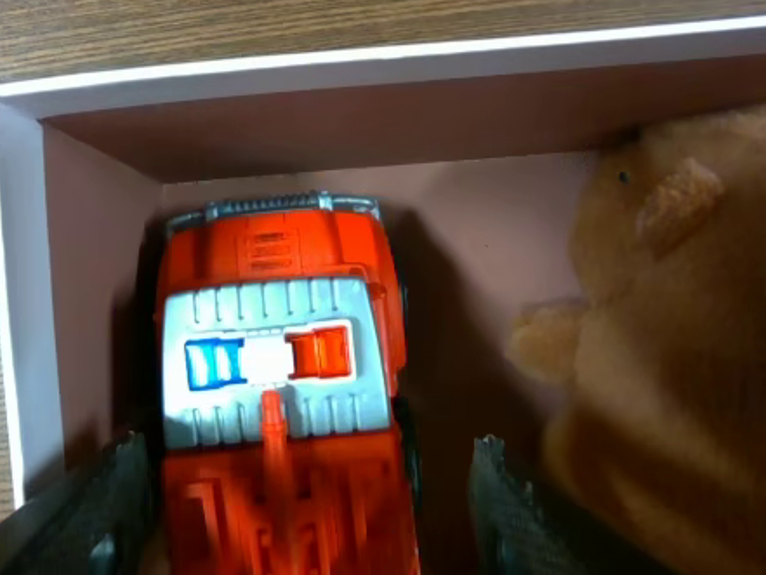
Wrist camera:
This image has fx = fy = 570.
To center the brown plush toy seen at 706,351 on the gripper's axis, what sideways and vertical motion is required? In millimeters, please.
That's 76 millimeters right and 10 millimeters up.
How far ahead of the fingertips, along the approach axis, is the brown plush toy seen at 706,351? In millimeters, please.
The brown plush toy seen at 706,351 is 18 millimeters ahead.
